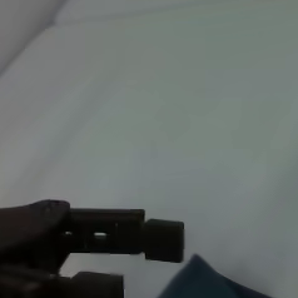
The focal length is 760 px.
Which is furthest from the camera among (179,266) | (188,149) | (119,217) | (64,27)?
(64,27)

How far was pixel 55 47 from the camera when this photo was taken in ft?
2.891

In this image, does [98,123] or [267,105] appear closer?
[267,105]

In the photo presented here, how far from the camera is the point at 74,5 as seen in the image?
3.110ft

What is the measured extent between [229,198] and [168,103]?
0.522 ft

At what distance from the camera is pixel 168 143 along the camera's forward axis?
1.813ft

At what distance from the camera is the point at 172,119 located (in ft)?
1.883

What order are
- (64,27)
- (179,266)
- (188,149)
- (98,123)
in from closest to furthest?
1. (179,266)
2. (188,149)
3. (98,123)
4. (64,27)

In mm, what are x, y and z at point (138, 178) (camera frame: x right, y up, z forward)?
(-8, -21, 546)

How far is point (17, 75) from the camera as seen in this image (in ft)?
2.962

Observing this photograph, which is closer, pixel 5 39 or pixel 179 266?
pixel 179 266

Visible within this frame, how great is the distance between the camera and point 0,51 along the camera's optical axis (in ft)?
3.116

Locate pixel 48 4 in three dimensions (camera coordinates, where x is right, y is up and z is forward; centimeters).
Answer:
(-12.8, 18.5, 98.2)

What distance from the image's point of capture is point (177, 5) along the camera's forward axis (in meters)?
0.725

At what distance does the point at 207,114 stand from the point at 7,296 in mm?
273

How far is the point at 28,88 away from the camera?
0.843 m

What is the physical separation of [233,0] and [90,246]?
34.4 cm

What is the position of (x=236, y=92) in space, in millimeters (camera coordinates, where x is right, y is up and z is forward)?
(62, 41, 539)

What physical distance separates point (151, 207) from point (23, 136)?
0.280 m

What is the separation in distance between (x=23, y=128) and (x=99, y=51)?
0.355 feet

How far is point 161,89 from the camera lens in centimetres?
62.4

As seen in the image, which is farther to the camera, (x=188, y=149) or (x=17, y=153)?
(x=17, y=153)

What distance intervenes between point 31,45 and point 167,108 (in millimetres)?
404
